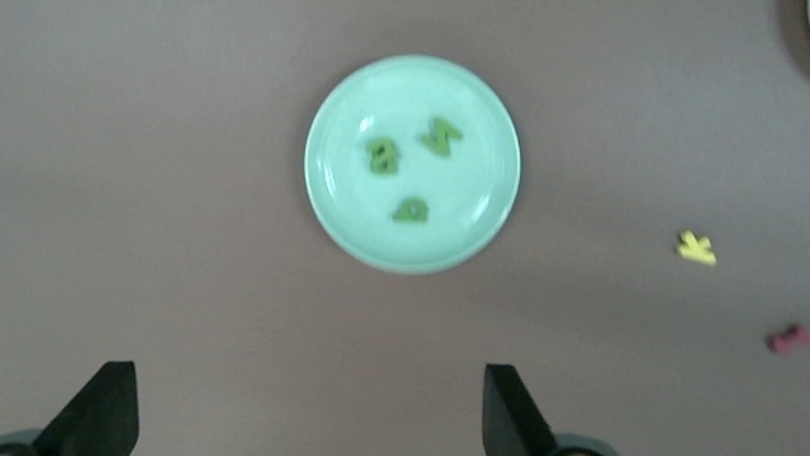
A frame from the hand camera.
Current distance from fingertips to the green plate seen at (338, 207)? Round it.
=> Around 16 in.
